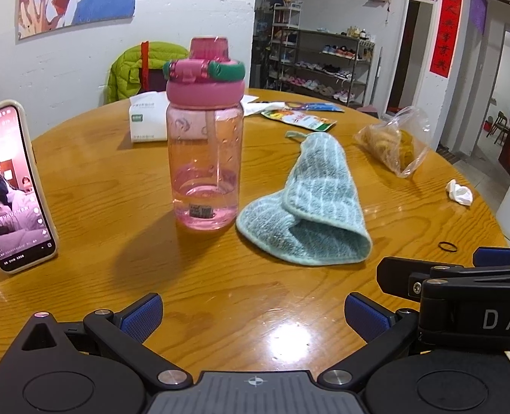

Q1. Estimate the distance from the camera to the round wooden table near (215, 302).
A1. 22.1 centimetres

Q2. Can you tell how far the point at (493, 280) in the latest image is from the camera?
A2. 6.6 centimetres

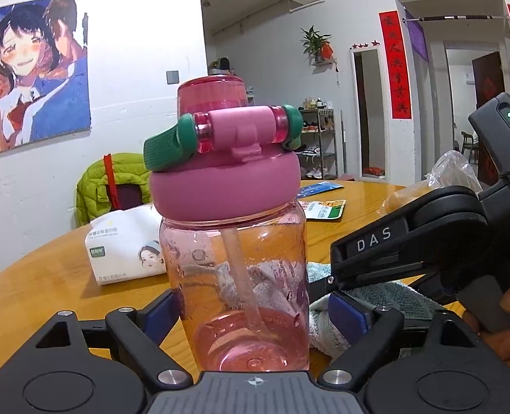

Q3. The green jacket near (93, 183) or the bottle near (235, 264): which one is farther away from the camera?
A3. The green jacket

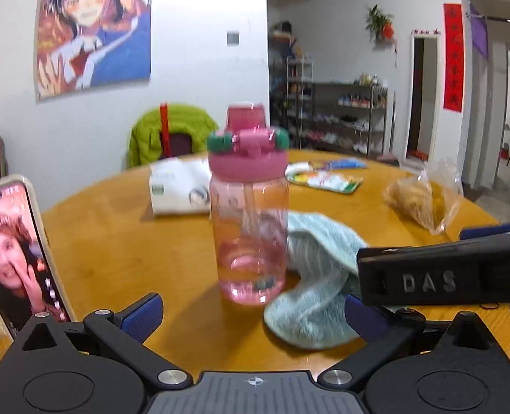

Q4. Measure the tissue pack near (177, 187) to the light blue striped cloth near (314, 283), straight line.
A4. 29.2 centimetres

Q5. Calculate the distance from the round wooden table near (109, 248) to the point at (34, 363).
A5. 36.7 centimetres

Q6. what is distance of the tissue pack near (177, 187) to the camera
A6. 45.7 centimetres

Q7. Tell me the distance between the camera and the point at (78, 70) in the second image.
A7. 121.0 centimetres

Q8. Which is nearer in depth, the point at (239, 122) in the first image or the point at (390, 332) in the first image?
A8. The point at (390, 332) in the first image

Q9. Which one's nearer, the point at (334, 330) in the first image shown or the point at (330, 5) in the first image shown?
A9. The point at (334, 330) in the first image shown

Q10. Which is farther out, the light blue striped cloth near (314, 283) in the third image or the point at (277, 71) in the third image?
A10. The point at (277, 71) in the third image

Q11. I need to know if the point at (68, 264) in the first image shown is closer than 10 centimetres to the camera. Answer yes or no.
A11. No

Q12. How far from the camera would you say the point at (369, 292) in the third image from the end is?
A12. 24.0 centimetres

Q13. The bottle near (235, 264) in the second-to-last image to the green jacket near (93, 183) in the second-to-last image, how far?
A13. 139.5 centimetres

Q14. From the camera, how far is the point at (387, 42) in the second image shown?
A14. 220.7 centimetres

